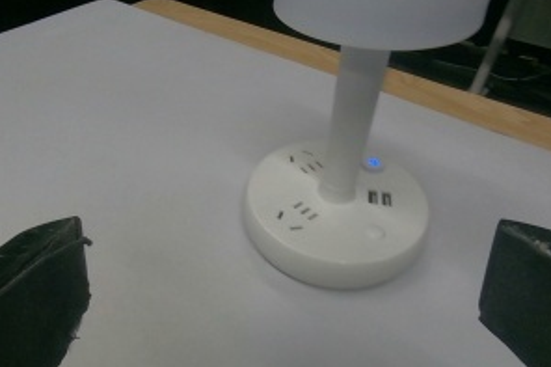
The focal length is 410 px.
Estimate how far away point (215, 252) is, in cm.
26.3
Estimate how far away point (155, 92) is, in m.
0.407
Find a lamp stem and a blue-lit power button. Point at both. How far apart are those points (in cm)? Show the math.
Lamp stem: at (363, 62), depth: about 18.9 cm
Blue-lit power button: at (375, 161), depth: about 27.9 cm
Gap in the image plane: about 5.0 cm
Depth gap = 27.9 - 18.9 = 9.0 cm
Total distance = sqrt(gap in the image plane^2 + depth gap^2) = sqrt(5.0^2 + 9.0^2) = 10.3 cm
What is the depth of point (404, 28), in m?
0.148
